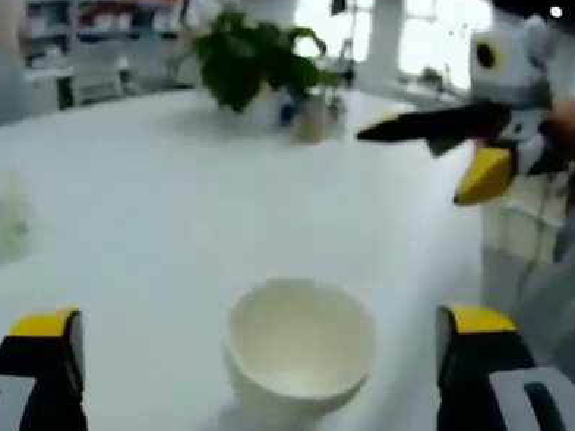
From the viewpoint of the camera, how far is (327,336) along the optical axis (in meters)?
0.14

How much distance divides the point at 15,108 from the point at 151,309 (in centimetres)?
94.5

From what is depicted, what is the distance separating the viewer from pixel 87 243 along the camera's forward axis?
0.31m

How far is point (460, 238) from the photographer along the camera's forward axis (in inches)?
16.95

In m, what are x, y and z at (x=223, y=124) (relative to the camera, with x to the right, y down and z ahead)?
(-0.172, -0.244, 0.807)

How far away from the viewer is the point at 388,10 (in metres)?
4.59

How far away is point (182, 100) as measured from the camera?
1.09m

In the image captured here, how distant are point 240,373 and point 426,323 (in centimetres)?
23.1

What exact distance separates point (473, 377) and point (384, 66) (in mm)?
5949

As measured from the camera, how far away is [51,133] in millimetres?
629

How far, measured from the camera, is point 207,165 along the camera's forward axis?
0.55 metres

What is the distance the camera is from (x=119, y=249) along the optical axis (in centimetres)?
31.7

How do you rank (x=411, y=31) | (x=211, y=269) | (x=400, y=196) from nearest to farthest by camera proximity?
(x=211, y=269) < (x=400, y=196) < (x=411, y=31)

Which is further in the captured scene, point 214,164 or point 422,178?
point 422,178

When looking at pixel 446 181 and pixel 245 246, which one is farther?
pixel 446 181

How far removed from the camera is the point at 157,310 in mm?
257

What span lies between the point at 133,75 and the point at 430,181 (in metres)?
2.89

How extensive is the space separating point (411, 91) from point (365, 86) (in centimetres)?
270.1

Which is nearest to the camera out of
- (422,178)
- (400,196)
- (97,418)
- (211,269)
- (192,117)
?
(97,418)

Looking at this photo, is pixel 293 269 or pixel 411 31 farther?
pixel 411 31

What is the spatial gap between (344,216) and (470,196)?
30.0 cm

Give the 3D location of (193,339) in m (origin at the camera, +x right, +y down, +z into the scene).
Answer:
(-0.075, 0.106, 0.238)

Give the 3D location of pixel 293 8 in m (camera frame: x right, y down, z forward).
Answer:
(0.229, -4.194, 5.360)
